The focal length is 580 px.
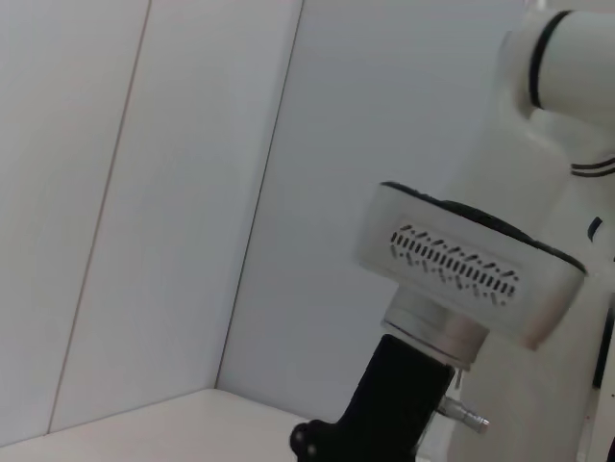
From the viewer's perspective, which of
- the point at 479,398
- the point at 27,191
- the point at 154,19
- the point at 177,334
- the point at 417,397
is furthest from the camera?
the point at 479,398

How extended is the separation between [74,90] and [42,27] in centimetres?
6.9

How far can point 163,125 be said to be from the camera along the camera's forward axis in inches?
28.85

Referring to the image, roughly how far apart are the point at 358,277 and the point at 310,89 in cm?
33.3

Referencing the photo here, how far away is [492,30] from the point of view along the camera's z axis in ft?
3.02

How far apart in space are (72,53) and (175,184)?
24.3 cm

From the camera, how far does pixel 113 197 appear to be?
67.1 centimetres

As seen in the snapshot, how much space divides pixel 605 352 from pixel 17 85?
170.1 cm

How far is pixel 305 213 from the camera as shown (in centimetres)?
99.6

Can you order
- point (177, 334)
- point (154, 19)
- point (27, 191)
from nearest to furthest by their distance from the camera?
point (27, 191) < point (154, 19) < point (177, 334)

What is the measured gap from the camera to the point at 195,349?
92.7 centimetres

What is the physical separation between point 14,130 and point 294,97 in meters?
0.57

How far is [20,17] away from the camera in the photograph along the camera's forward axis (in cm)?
50.8

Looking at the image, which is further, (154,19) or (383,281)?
(383,281)

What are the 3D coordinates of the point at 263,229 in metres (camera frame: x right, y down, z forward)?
(-0.065, -0.007, 1.017)

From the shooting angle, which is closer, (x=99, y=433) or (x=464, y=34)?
(x=99, y=433)

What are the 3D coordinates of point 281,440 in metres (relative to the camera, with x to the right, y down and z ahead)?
(-0.028, 0.291, 0.828)

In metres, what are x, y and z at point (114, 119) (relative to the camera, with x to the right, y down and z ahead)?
(-0.204, -0.125, 0.646)

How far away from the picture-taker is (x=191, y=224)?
2.765ft

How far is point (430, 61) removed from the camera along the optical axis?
94.8 centimetres

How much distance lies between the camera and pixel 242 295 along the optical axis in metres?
1.02

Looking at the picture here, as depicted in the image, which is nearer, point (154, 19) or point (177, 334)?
point (154, 19)

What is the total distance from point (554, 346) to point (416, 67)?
1.09m
